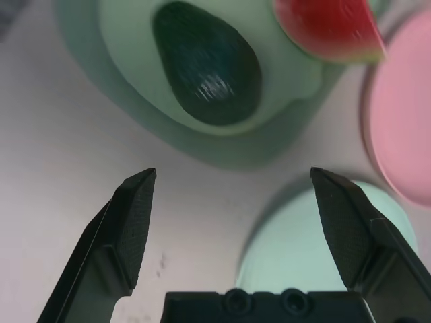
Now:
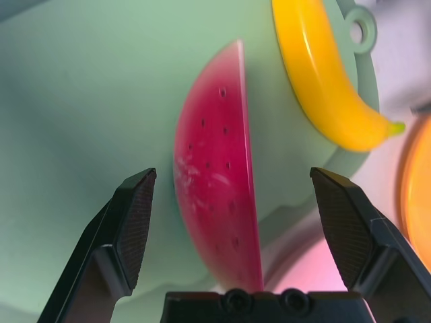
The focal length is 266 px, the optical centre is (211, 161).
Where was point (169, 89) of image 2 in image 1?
out of view
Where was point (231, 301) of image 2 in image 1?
on the gripper
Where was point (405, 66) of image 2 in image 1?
out of view
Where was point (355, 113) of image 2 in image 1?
out of view
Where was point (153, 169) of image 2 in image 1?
on the gripper
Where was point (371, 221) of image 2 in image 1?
on the gripper
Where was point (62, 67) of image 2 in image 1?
out of view
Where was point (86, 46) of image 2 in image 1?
out of view
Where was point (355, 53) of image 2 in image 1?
out of view
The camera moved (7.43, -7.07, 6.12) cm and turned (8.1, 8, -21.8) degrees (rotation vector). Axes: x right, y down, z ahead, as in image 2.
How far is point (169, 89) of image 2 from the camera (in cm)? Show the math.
Match in image 1: out of view, so can't triangulate
Estimated depth: about 16.9 cm
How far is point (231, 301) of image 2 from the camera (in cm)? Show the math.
Match in image 1: it moves with the camera, so can't triangulate
Estimated depth: about 6.2 cm
